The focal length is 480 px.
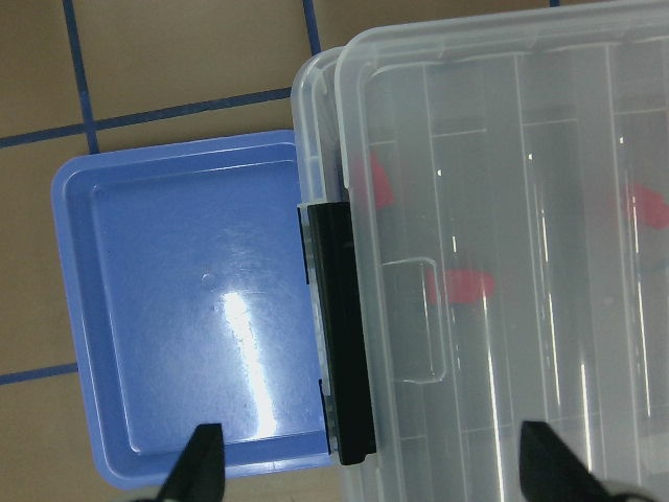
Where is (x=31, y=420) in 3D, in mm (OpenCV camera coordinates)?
(-322, 179, 504)

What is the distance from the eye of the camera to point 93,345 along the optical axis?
48.0 centimetres

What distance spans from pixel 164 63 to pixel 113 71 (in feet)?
0.173

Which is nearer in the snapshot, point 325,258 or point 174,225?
point 325,258

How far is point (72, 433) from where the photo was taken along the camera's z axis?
0.505 meters

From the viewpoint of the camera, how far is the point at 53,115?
48.9 centimetres

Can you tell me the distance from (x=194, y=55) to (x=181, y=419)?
0.374 meters

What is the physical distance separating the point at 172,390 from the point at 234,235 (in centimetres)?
17.4

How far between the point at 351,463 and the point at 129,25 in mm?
460

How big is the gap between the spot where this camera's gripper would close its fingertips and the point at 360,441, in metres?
0.184

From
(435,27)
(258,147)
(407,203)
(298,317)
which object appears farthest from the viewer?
(298,317)

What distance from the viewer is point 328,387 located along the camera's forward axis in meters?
0.333

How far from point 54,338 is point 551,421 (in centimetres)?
47.9

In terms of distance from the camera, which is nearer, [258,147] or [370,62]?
[370,62]

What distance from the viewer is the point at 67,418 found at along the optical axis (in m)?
0.504

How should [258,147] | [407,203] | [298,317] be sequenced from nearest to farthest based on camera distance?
1. [407,203]
2. [258,147]
3. [298,317]

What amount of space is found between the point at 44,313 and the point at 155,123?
226 millimetres

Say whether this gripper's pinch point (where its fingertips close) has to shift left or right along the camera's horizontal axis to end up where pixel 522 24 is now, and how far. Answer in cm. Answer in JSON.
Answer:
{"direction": "right", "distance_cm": 10.7}

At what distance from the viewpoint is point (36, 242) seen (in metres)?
0.495

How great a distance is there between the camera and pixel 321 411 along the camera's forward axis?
50.5 centimetres

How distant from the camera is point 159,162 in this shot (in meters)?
0.469

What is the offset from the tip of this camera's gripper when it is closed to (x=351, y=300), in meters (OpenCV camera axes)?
(-0.003, -0.024, 0.168)

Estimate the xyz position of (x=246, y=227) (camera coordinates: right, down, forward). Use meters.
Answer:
(-0.095, -0.024, 0.495)

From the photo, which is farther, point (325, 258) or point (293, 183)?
point (293, 183)

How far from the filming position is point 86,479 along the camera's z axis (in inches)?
19.97

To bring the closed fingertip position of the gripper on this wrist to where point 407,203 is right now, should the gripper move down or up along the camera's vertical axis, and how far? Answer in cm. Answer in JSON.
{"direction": "up", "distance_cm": 9.2}

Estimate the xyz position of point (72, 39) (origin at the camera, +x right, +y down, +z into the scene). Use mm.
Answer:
(-269, -214, 487)
